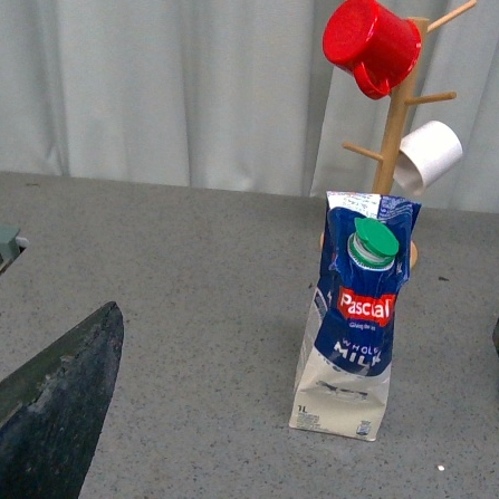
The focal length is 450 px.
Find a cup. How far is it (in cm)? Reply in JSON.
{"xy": [374, 44], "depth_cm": 39.6}
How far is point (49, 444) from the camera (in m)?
0.072
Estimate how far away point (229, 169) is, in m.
0.712
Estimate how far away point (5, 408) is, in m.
0.066
